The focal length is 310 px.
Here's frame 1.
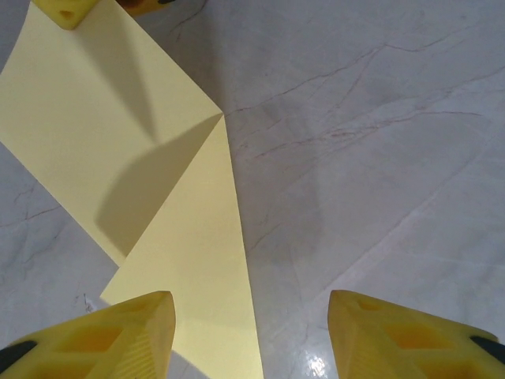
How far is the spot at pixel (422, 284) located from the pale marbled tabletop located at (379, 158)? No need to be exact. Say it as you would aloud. six centimetres
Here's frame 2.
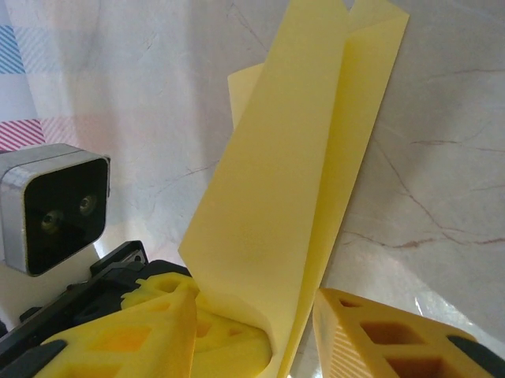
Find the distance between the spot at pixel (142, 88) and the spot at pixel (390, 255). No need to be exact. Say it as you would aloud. eighteen centimetres
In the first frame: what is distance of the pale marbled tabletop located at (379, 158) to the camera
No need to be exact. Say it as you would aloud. fifteen centimetres
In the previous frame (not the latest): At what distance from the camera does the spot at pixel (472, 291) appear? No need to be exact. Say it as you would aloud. fifteen centimetres
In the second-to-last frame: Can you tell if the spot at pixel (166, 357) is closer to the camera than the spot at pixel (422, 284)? yes
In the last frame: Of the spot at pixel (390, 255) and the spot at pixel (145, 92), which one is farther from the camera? the spot at pixel (145, 92)
